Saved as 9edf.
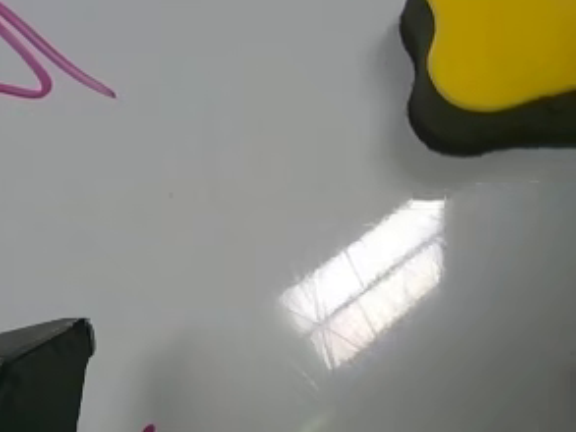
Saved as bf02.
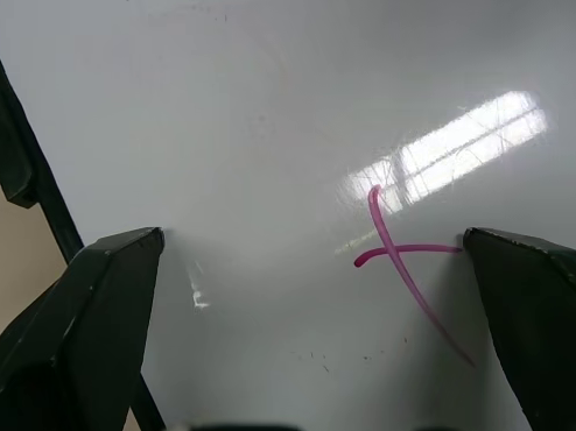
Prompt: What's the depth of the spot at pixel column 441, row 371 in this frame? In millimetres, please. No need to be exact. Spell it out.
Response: ninety-eight millimetres

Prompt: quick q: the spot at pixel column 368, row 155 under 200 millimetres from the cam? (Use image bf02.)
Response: yes

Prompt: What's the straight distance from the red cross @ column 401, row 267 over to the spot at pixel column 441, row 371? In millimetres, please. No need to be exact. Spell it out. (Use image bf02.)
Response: twenty-three millimetres

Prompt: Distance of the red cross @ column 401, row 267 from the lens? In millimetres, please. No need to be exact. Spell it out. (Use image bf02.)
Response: one hundred four millimetres

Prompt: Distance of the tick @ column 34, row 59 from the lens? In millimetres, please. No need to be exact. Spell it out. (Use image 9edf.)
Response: one hundred fifty-three millimetres

